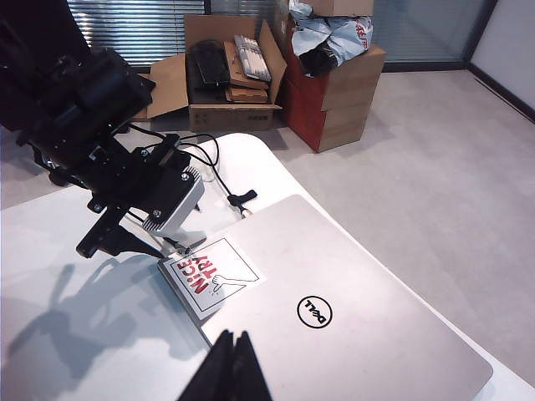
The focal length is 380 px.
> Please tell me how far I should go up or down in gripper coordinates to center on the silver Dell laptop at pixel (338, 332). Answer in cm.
25.9 cm down
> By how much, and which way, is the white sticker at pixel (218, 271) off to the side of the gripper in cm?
6.2 cm to the left
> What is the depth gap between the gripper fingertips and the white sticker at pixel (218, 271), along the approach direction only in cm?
~28.0 cm
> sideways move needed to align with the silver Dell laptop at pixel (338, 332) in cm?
7.7 cm to the right
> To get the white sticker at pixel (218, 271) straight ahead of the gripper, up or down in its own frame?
down
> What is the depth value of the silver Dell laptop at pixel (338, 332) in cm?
~41.5 cm
